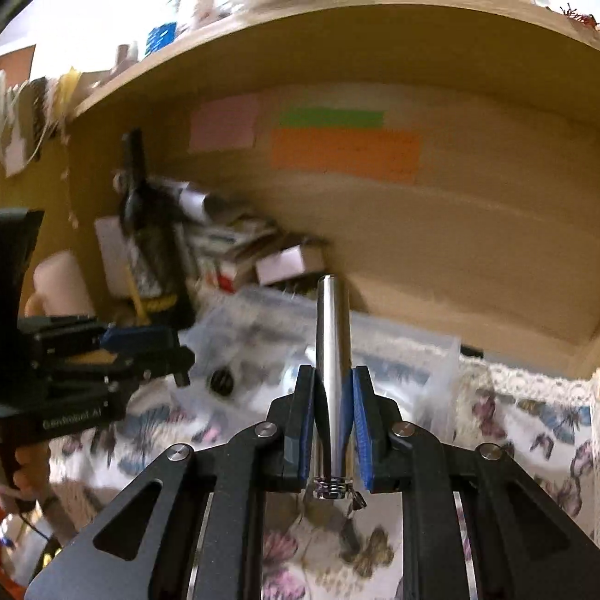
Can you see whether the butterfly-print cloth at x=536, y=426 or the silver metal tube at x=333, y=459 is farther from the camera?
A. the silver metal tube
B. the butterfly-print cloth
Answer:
B
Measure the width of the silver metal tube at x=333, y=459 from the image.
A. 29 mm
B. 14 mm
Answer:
B
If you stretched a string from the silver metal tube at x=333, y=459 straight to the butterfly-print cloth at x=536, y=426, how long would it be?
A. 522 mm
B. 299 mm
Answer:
B
